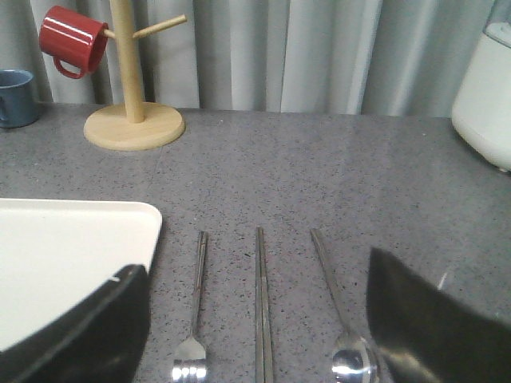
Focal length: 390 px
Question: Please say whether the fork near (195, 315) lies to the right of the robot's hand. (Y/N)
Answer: N.

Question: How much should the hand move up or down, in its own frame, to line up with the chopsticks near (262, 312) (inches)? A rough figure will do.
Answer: 6 down

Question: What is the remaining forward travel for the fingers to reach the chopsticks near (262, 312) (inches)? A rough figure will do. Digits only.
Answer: 7

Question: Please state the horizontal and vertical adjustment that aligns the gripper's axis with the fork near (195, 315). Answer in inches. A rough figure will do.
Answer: 2 left, 6 down

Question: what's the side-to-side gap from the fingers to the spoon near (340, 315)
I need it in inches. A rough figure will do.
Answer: 3 right

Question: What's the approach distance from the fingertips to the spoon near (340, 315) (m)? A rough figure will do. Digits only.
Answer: 0.19

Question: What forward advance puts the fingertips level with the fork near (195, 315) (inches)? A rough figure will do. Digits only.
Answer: 7

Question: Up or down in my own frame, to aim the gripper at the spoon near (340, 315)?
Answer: down

